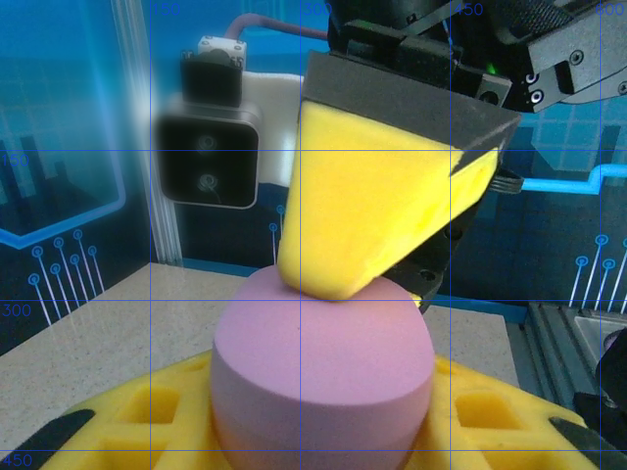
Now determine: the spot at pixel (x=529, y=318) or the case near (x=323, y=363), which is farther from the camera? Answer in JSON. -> {"estimate": "spot at pixel (x=529, y=318)"}
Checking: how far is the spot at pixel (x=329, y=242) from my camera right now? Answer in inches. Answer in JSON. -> {"estimate_in": 2.8}
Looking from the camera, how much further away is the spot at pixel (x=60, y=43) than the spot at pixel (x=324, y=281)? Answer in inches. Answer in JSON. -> {"estimate_in": 20.2}
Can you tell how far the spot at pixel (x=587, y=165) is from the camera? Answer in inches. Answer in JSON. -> {"estimate_in": 21.7}
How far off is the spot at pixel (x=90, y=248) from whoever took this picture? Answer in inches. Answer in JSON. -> {"estimate_in": 26.7}
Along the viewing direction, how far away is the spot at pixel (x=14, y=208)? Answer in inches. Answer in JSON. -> {"estimate_in": 21.6}
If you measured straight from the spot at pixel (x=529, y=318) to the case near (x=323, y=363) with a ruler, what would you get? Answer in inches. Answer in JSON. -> {"estimate_in": 26.6}
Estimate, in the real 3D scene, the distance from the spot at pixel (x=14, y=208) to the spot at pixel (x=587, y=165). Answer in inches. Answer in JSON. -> {"estimate_in": 33.0}
